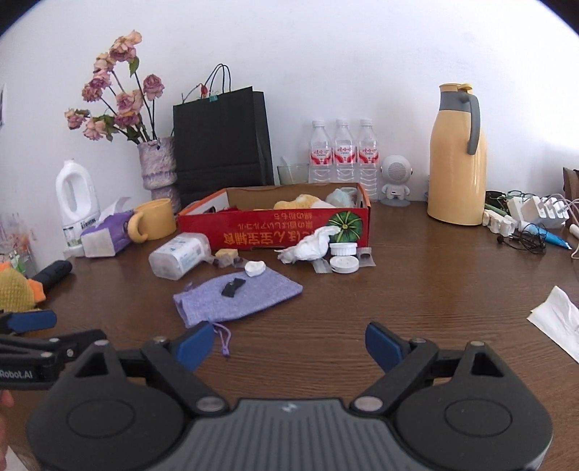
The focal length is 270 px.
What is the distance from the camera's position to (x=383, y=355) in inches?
4.17

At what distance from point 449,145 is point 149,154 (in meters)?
0.78

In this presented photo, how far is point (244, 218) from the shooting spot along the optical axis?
1.394ft

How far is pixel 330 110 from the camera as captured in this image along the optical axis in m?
0.65

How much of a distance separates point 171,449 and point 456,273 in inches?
15.43

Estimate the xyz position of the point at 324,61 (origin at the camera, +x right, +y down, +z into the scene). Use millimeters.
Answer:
(92, -550, 585)

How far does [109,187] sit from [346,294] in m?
1.02

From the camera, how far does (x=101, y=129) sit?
55.5 cm

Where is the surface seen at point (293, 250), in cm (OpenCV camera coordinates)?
(0.4, -1.5, 37.7)

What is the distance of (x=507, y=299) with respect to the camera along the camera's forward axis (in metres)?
0.26

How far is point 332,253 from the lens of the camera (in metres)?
0.39

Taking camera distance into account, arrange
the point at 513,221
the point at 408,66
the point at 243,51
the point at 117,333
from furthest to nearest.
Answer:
the point at 243,51
the point at 408,66
the point at 513,221
the point at 117,333

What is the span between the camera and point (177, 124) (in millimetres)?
629

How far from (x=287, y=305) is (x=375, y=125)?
591 millimetres

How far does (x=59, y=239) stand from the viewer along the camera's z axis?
0.95 metres

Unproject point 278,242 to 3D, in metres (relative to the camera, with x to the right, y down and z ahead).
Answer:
(-0.020, -0.030, 0.437)

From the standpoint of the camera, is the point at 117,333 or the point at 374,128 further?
the point at 374,128

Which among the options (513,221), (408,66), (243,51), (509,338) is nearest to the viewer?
(509,338)

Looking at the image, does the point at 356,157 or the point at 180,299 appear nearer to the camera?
the point at 180,299

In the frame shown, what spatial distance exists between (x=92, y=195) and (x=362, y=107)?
0.75m

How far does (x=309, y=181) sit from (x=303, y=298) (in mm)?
467

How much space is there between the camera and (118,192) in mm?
872

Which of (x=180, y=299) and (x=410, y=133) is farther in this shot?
(x=410, y=133)
